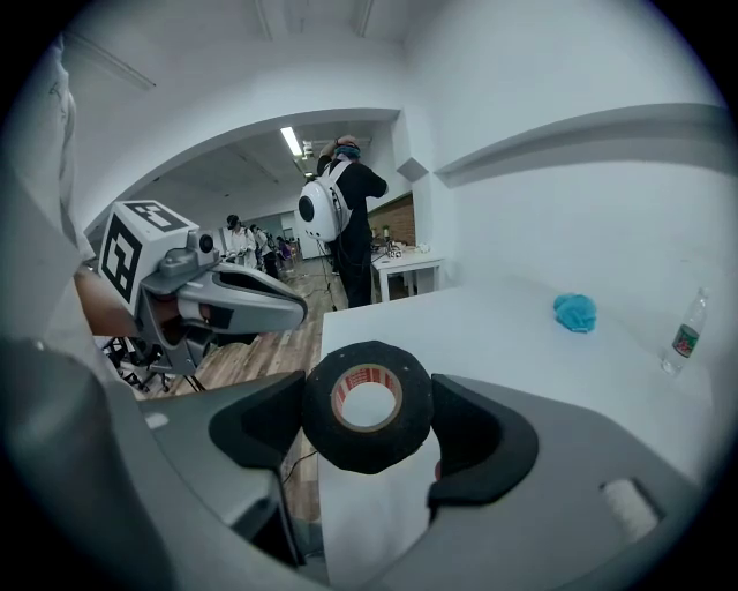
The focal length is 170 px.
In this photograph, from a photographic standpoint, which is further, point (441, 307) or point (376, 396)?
point (441, 307)

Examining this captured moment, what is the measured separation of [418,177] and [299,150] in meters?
2.94

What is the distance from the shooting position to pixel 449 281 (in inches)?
66.55

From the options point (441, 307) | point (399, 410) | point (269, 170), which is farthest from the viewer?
point (269, 170)

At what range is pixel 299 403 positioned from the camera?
0.289ft

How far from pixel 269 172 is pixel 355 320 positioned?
20.215 ft

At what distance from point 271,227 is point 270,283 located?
597.4cm

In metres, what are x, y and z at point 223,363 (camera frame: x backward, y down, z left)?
(-1.424, 0.756, 1.515)

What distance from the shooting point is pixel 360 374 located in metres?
0.10

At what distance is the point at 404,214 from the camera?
99.93 inches

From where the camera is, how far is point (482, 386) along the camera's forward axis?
0.230 ft

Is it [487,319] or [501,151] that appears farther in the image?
[501,151]

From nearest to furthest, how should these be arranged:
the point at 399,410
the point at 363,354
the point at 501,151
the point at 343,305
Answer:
the point at 399,410
the point at 363,354
the point at 501,151
the point at 343,305

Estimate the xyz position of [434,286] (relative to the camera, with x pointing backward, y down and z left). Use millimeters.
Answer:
(-1646, -35, -639)

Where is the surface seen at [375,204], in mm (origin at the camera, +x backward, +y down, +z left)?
(-3580, -1866, -141)

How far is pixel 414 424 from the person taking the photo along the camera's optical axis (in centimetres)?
7.4

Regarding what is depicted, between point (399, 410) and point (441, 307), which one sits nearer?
point (399, 410)

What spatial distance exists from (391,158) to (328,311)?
2463 millimetres

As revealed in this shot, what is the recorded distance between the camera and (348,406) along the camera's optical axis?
0.29 m

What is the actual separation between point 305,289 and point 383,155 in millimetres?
2890

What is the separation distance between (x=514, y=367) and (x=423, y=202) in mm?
1631

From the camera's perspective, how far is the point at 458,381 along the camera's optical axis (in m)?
0.08

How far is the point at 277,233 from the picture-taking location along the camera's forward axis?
5.03 metres
